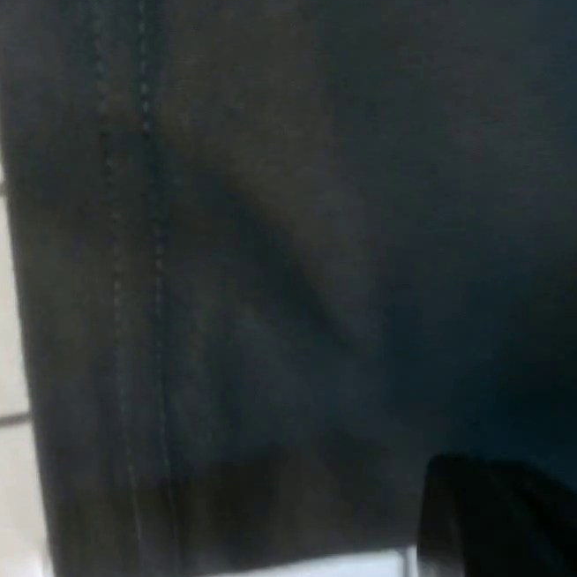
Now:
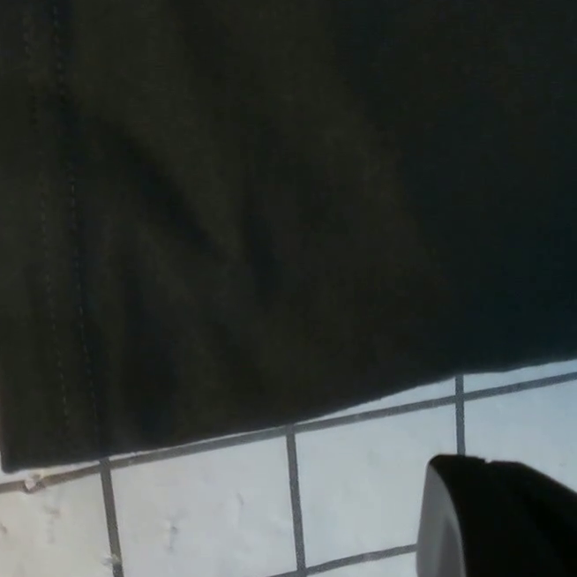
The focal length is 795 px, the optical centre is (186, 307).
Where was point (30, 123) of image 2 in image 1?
[99, 166]
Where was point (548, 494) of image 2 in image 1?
on the gripper
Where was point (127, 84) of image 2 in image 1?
[232, 111]
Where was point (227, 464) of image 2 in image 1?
out of view
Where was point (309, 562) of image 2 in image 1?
out of view
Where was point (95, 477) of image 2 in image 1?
out of view
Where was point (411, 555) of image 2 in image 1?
out of view
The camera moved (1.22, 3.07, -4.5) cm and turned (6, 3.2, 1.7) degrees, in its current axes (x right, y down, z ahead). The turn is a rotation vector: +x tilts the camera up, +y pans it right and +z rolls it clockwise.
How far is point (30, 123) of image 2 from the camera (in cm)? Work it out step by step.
In image 1: (99, 166)
Lens distortion: small
Corrected for the turn = (99, 166) rotated by (-6, -3.2, -1.7) degrees = (52, 253)
Shift in y = 253 - 123 = 130 px
Pixels from centre = 253 - 307 = -54 px
Depth = (focal length · move down - pixels from centre · move ahead) / shift = (795 · 3.07 - (-54) · (-4.5)) / 130 = (2440.65 - 243) / 130 = 2197.65 / 130 = 16.9 cm
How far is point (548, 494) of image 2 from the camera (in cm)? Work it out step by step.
In image 1: it moves with the camera, so can't triangulate
Estimated depth ≈ 8.7 cm
